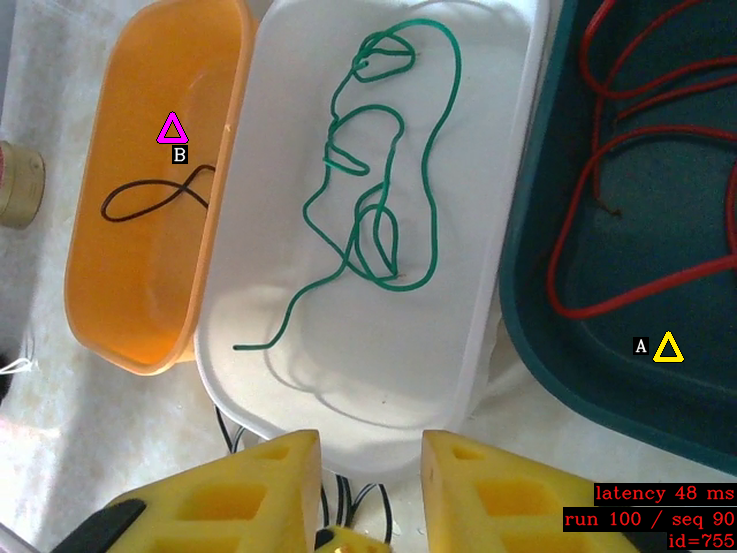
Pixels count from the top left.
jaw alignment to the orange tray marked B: 7 inches left; 1 inch up.
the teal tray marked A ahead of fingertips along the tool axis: 4 inches.
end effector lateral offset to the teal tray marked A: 5 inches right.
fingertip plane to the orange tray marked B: 13 inches.
